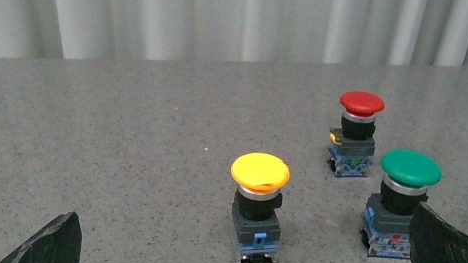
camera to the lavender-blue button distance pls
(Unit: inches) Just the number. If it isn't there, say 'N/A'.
N/A

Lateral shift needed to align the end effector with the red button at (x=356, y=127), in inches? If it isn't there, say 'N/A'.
5.2 to the right

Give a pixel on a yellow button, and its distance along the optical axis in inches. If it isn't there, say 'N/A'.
(x=259, y=187), 9.9 inches

